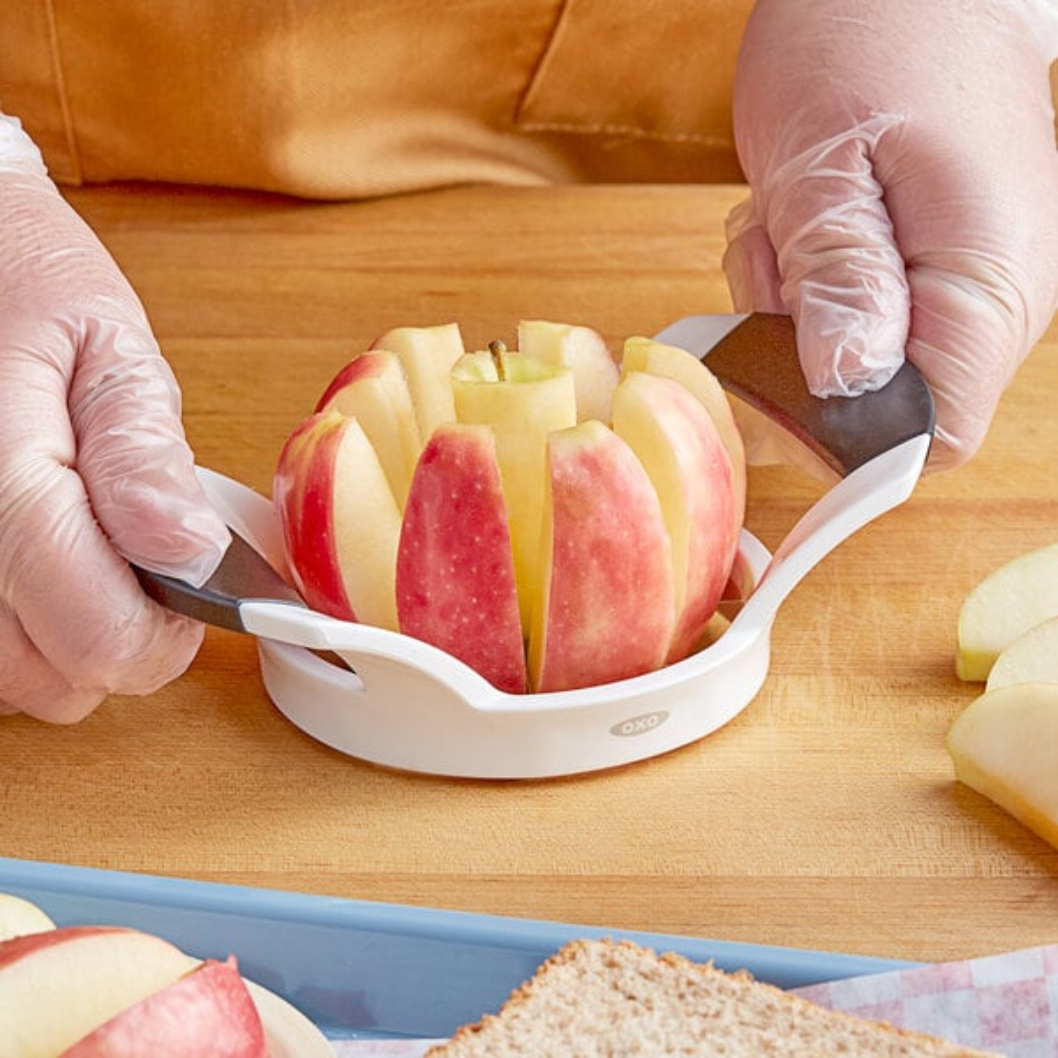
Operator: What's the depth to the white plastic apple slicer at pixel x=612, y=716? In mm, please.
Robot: Depth: 606 mm.
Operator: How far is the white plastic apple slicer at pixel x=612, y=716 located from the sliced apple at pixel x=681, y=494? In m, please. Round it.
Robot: 0.05 m
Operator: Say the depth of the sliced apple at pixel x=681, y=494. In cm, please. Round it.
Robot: It's about 62 cm away.
